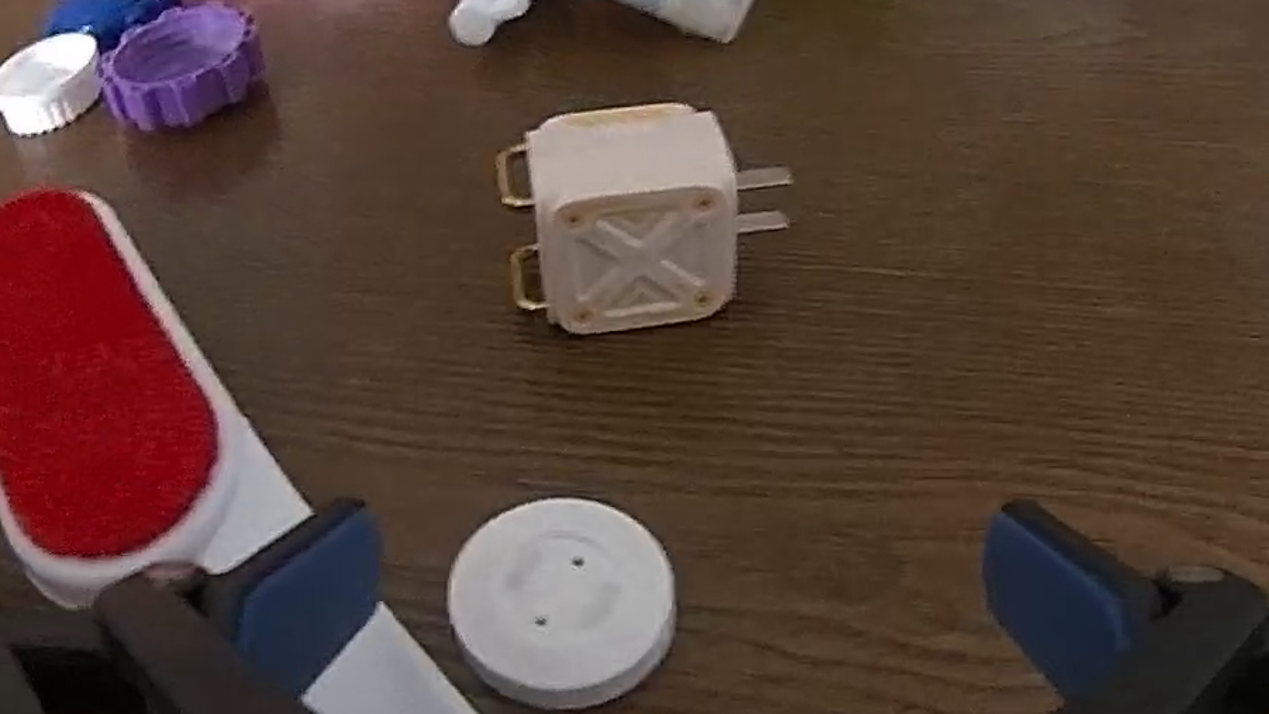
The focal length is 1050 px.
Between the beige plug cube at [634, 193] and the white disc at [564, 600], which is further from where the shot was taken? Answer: the beige plug cube
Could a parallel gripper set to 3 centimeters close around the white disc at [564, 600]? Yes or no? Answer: no
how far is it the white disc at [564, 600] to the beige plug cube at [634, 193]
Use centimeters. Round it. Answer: approx. 8 centimeters
